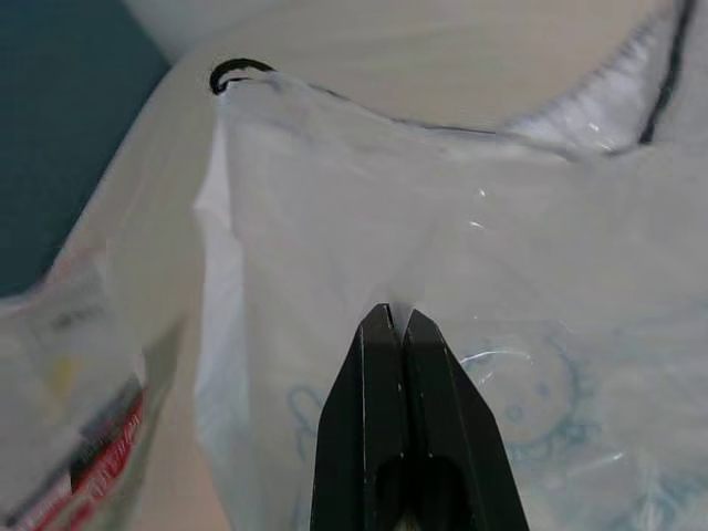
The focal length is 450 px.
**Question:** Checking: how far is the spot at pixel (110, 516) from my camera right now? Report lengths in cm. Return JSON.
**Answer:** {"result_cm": 28.6}

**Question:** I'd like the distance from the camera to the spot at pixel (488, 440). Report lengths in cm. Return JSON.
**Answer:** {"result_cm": 6.9}

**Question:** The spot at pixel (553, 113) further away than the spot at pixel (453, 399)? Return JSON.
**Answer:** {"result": true}

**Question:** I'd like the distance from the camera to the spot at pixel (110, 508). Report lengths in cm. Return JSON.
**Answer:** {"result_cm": 28.7}

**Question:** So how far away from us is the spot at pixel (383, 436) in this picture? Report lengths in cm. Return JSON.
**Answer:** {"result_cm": 6.7}

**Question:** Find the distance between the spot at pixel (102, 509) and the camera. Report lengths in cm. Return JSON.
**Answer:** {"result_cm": 28.5}

